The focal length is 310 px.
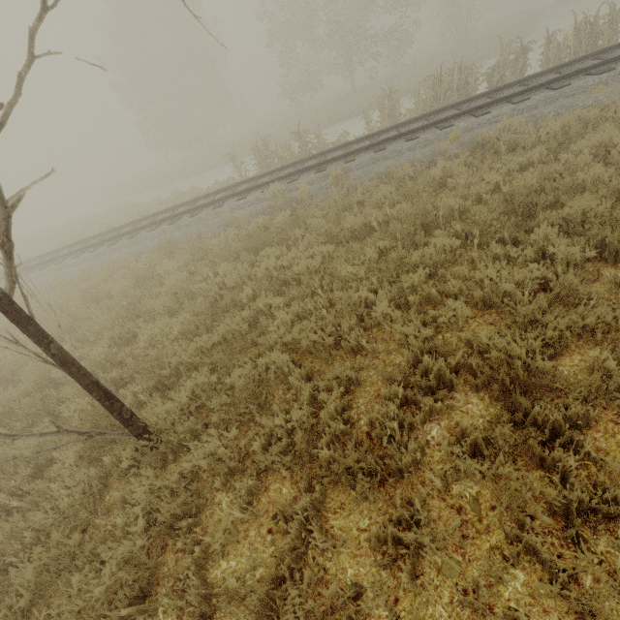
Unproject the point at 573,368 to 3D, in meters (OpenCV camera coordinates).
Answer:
(2.78, 0.62, 3.27)

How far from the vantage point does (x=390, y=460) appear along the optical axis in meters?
2.88

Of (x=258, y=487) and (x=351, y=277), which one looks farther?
(x=351, y=277)

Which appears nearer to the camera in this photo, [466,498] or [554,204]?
[466,498]

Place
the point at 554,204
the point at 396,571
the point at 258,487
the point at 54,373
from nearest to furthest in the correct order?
the point at 396,571
the point at 258,487
the point at 554,204
the point at 54,373

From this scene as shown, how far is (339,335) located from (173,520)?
2926 mm

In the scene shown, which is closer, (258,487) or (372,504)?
(372,504)

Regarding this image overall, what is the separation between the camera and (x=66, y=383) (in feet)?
21.1

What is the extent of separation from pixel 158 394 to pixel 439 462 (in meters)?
4.10

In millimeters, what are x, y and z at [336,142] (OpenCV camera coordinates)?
(1151, -7218, 13391)

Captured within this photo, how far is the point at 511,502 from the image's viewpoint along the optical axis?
246 cm

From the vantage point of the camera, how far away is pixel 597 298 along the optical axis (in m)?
3.74

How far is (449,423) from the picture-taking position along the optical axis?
129 inches

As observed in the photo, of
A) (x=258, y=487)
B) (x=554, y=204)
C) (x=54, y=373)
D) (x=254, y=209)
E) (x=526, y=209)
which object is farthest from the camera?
(x=254, y=209)

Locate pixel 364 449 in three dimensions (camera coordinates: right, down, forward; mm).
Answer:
(508, 1289, 2875)

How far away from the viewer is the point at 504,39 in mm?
23969

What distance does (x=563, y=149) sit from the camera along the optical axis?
22.6ft

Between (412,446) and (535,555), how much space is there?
1.07 metres

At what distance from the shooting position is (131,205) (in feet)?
72.3

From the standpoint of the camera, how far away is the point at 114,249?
12.2 m
